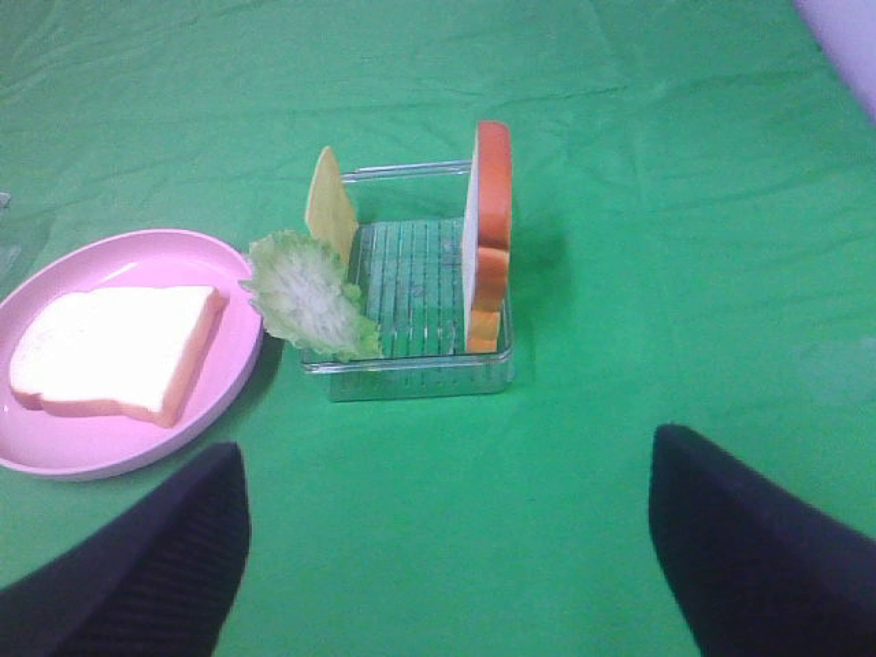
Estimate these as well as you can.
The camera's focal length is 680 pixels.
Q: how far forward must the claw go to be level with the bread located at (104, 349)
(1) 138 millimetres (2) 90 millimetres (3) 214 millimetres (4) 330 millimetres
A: (4)
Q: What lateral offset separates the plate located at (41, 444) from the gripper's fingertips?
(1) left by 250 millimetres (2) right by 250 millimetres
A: (1)
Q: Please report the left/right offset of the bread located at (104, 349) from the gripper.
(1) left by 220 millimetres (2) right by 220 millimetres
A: (1)
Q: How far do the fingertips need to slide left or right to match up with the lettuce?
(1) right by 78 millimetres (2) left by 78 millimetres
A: (2)
